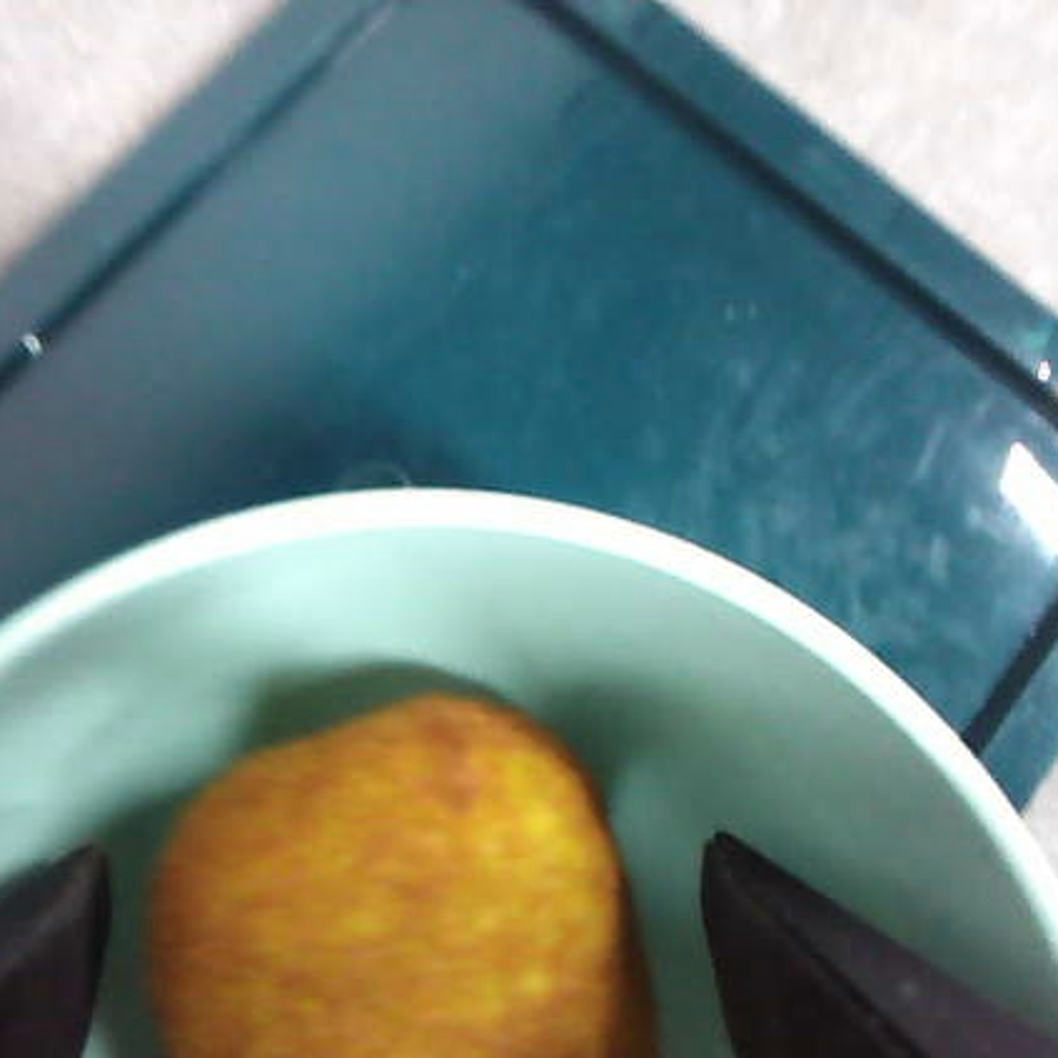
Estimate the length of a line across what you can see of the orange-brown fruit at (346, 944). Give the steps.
True size: about 5.0 cm
Opposite edges: (148, 944), (637, 944)
Size in the image = 637 - 148 = 489 px
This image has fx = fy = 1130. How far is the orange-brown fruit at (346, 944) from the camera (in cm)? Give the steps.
Distance = focal length * true size / size in the image = 1130 * 5.0 / 489 = 11.6 cm
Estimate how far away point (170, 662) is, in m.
0.12
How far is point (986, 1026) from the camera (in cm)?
8.2
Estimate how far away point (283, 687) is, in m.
0.13
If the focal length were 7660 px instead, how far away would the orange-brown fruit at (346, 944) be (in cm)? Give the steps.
Distance = focal length * true size / size in the image = 7660 * 5.0 / 489 = 78.3 cm
